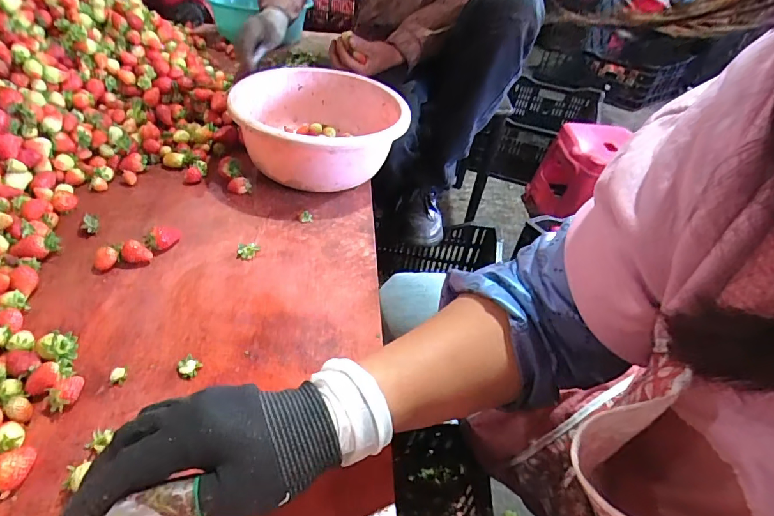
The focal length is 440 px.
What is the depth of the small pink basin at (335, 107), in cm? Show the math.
Opposite edges: (227, 111), (410, 111)
Physical size ≈ 29.0 cm
Apparent size = 410 - 227 = 183 px
Depth = focal length * physical size / apparent size = 440 * 29.0 / 183 = 69.7 cm
